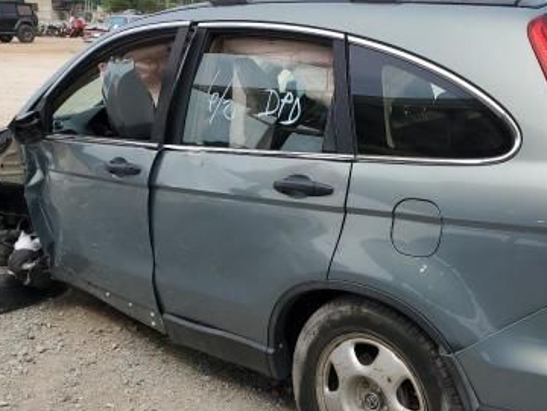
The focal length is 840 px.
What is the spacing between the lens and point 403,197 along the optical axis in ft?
9.16

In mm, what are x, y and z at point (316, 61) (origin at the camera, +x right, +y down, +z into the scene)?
(167, -544, 3231)

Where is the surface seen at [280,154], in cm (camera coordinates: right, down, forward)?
(3, -19, 326)

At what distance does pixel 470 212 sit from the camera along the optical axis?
2.62m

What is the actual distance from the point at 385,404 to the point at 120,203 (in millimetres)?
1668

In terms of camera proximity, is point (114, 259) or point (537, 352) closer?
point (537, 352)

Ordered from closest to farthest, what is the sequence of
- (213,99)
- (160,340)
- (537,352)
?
1. (537,352)
2. (213,99)
3. (160,340)

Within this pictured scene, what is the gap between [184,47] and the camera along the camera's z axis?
12.4ft

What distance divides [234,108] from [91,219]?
1.13 metres

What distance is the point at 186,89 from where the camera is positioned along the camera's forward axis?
12.3ft

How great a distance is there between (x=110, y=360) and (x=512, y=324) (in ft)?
8.28

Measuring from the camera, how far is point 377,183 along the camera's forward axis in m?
2.87

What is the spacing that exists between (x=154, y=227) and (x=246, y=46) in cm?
90

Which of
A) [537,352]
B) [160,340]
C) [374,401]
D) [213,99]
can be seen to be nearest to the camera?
[537,352]

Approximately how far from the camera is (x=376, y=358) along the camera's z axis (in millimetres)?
2969

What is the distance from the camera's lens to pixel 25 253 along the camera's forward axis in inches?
197

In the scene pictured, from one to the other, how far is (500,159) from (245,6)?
156 cm

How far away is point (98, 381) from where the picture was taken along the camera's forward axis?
423 cm

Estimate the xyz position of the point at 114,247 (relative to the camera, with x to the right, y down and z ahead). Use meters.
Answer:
(-0.77, 0.21, 4.13)

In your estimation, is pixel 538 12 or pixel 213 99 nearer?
pixel 538 12

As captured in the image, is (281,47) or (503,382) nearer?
(503,382)

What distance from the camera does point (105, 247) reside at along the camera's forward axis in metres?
4.20

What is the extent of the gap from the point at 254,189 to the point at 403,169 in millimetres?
702
